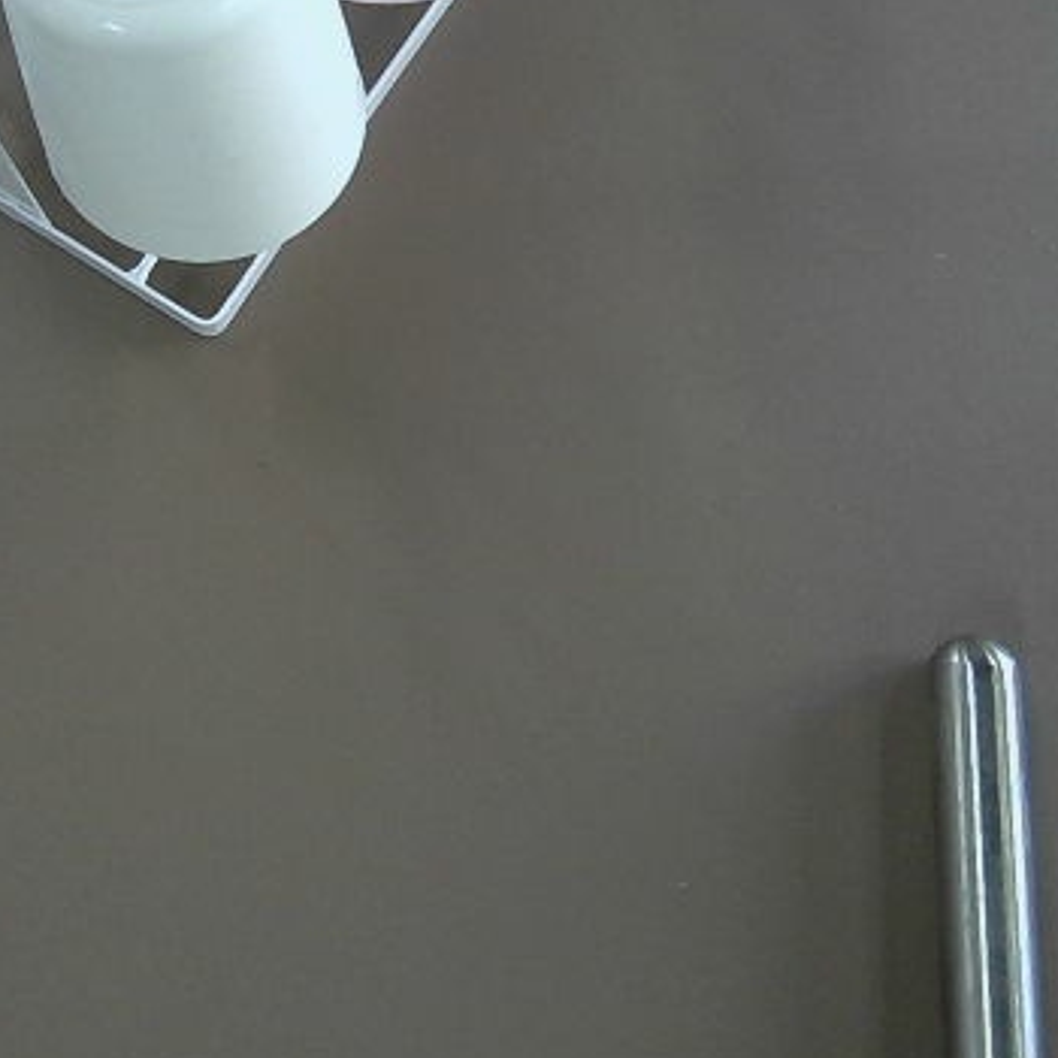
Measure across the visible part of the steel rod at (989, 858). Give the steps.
Physical size ≈ 2.3 cm
Opposite edges: (942, 861), (1032, 856)
Size in the image = √((1032 − 942)² + (861 − 856)²) = 90 px
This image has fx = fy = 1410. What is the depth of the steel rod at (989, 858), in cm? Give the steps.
Depth = focal length × physical size ÷ size in the image = 1410 × 2.3 ÷ 90 = 36.0 cm
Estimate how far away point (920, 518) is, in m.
0.410
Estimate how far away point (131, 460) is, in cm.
39.3
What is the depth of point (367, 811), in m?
0.379
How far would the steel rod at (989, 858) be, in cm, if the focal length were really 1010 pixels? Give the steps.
Depth = focal length × physical size ÷ size in the image = 1010 × 2.3 ÷ 90 = 25.8 cm
